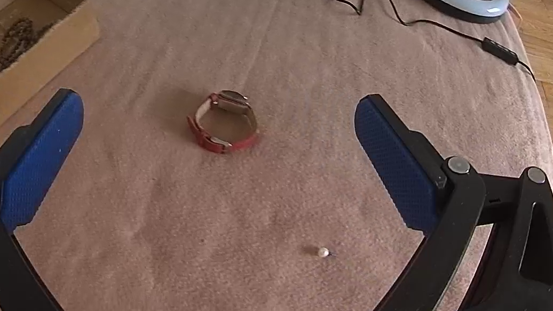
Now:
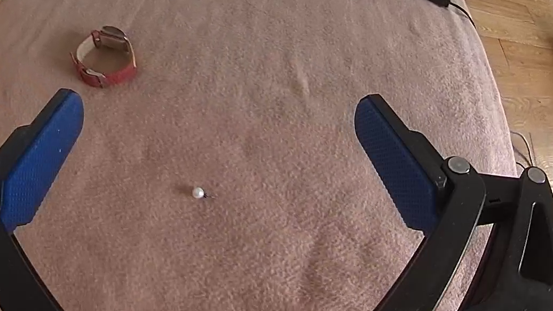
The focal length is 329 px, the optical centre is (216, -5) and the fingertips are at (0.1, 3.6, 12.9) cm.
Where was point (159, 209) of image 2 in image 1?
[287, 270]
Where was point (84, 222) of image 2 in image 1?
[211, 287]
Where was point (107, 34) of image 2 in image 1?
[227, 99]
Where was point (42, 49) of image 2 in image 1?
[149, 107]
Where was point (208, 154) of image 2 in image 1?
[331, 217]
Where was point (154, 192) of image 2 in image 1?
[282, 254]
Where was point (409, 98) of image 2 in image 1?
[487, 155]
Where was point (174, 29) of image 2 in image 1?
[289, 91]
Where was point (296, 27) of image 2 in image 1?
[397, 90]
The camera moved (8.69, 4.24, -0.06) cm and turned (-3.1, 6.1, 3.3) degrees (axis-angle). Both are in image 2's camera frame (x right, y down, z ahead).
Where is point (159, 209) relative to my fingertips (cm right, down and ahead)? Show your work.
Match in image 1: (287, 270)
Lens distortion: too large to triangulate
Estimated depth ≈ 19.8 cm
Right of the camera ≈ -4.1 cm
Down from the camera ≈ 15.4 cm
Offset = (right, down, depth) − fingertips = (-4.1, 15.4, 19.8) − (0.1, 3.6, 12.9) = (-4.2, 11.8, 6.9) cm
If I closed now, would that point be between the fingertips? no
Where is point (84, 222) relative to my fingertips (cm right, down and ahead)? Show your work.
Match in image 1: (211, 287)
Lens distortion: too large to triangulate
Estimated depth ≈ 18.4 cm
Right of the camera ≈ -9.7 cm
Down from the camera ≈ 16.6 cm
Offset = (right, down, depth) − fingertips = (-9.7, 16.6, 18.4) − (0.1, 3.6, 12.9) = (-9.8, 13.0, 5.5) cm
If I closed now, would that point be between the fingertips? no
